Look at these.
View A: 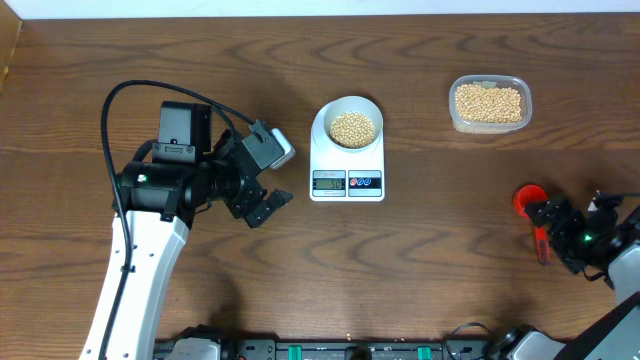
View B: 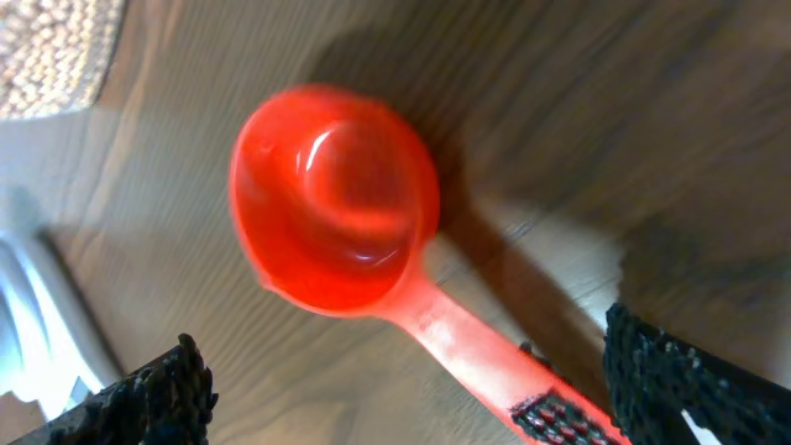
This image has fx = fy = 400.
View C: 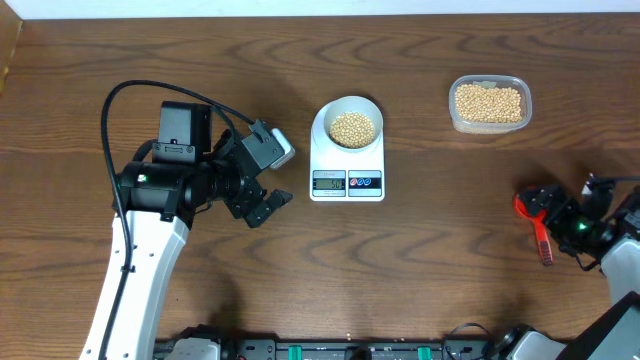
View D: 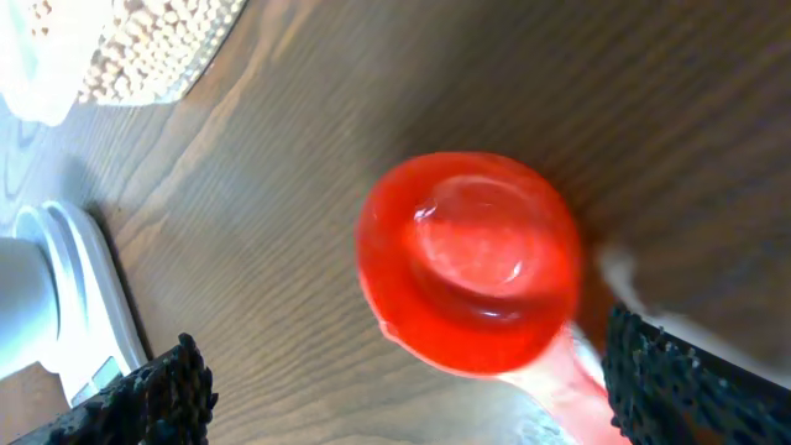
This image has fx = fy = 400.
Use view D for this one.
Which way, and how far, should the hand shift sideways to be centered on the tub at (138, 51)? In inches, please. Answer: 4.6 inches left
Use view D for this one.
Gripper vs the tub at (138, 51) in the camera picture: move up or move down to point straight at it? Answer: up
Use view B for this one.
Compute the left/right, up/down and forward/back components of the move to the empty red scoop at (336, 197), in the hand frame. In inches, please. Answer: 0.7 inches left, then 0.8 inches up, then 2.2 inches forward
